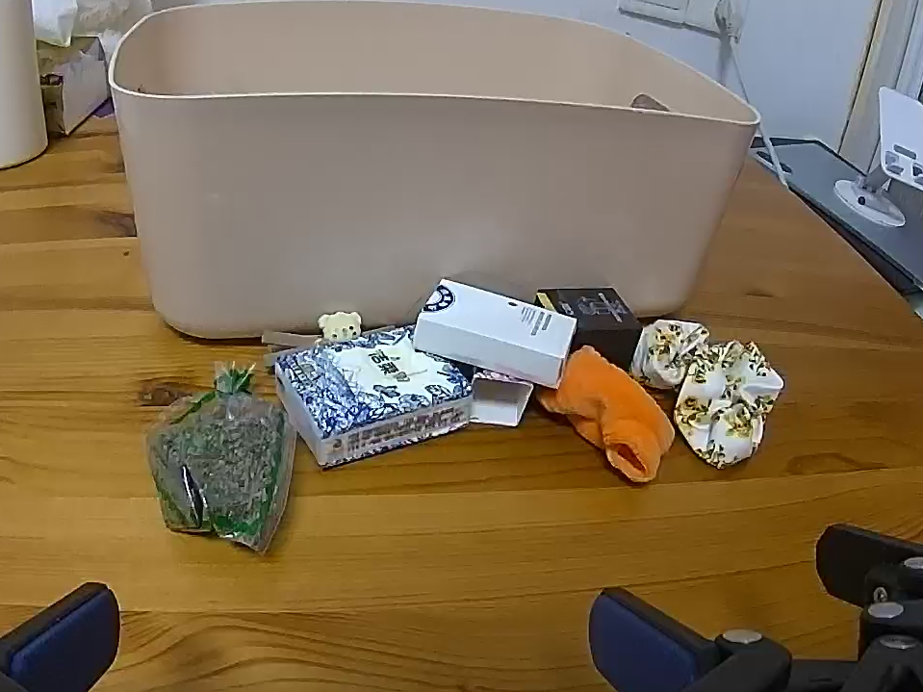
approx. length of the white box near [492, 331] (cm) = 5.9
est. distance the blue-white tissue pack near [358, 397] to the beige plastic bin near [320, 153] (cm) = 8.9
